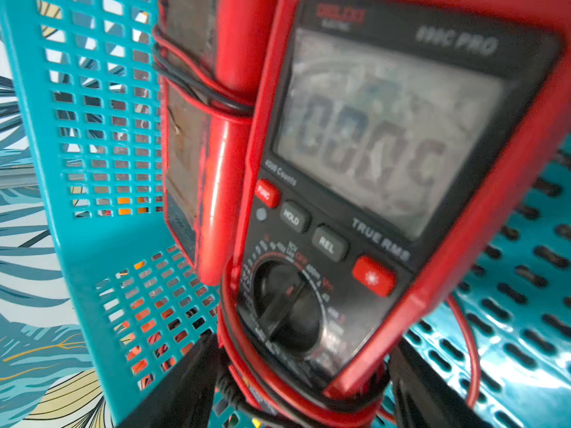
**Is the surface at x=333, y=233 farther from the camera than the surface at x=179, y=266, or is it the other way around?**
surface at x=179, y=266

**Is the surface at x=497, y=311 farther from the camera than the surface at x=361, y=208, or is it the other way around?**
surface at x=497, y=311

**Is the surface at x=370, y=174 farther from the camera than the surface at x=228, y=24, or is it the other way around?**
surface at x=228, y=24

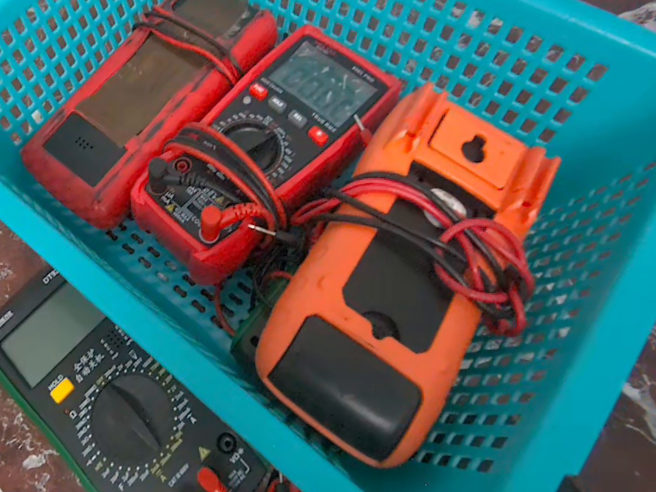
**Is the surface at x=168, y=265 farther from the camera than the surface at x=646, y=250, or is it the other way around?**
surface at x=168, y=265

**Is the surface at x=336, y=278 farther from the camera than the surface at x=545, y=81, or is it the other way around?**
surface at x=545, y=81

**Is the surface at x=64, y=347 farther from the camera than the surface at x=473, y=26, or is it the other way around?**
surface at x=473, y=26

